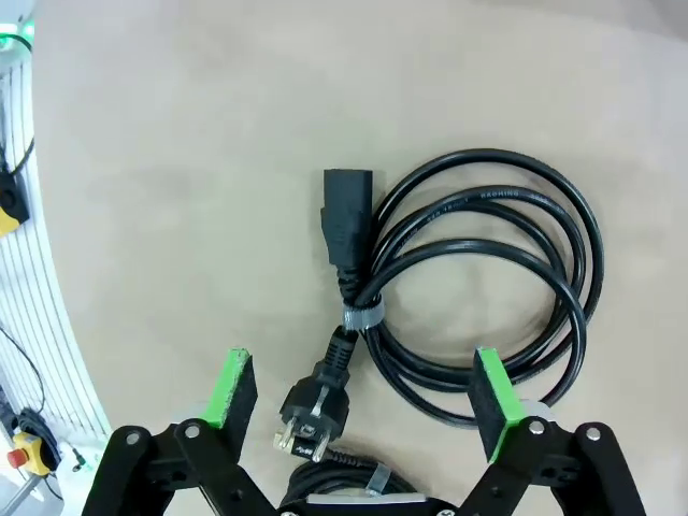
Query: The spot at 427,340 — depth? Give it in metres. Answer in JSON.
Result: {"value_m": 0.208}
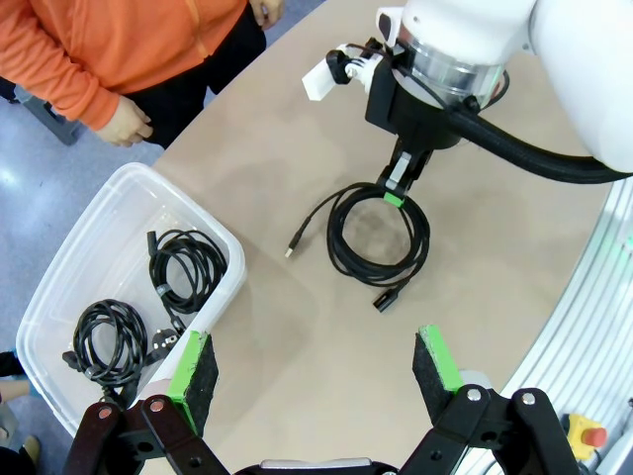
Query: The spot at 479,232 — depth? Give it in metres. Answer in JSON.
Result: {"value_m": 0.455}
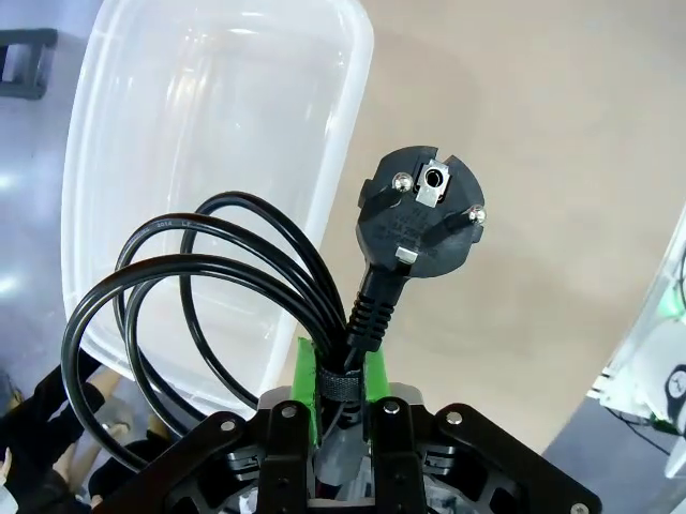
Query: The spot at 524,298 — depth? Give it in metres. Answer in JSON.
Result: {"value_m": 0.348}
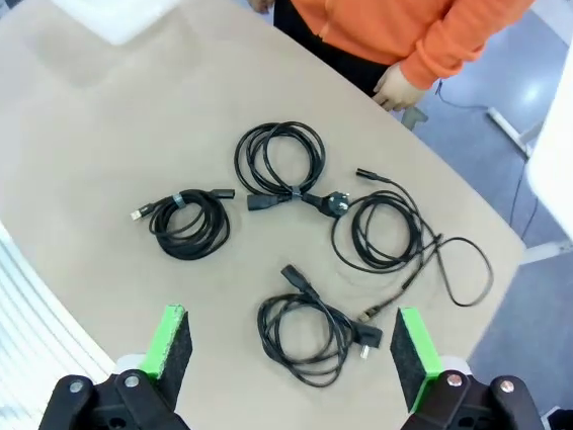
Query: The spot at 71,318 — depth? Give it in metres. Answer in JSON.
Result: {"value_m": 0.597}
